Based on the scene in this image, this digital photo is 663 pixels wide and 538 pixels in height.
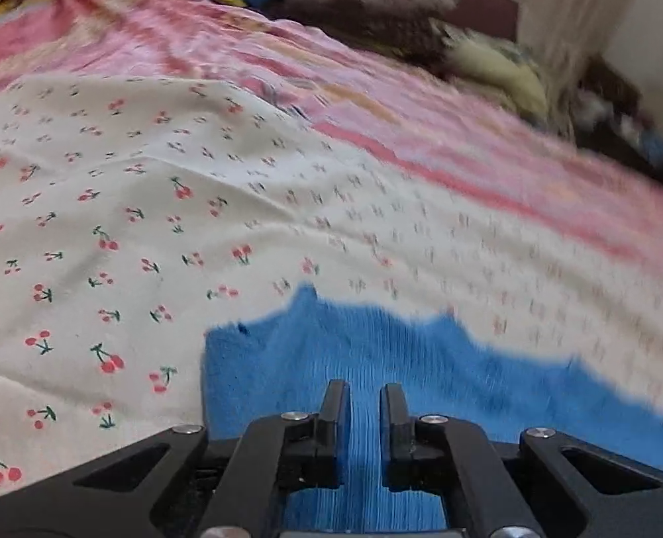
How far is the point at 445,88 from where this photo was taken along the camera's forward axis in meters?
1.047

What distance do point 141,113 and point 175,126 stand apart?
40 mm

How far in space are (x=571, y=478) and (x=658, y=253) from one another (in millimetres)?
812

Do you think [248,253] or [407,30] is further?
[407,30]

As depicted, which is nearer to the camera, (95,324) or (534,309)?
(95,324)

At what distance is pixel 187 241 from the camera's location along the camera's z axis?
1.028 ft

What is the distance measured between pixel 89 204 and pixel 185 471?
0.832 feet

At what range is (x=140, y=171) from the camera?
0.323 metres

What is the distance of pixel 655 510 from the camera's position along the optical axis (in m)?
0.056

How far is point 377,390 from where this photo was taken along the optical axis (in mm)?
250

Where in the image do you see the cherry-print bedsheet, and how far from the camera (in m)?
(67, 216), 0.275 m

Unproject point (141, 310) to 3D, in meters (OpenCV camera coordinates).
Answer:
(-0.103, 0.022, 0.252)

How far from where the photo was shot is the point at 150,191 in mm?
315

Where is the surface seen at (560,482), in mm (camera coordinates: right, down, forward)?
(37, 36, 70)

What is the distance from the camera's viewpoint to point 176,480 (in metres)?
0.076

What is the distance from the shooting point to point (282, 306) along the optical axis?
294 millimetres

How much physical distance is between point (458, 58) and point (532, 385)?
1470 mm

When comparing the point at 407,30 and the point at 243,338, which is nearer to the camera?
the point at 243,338
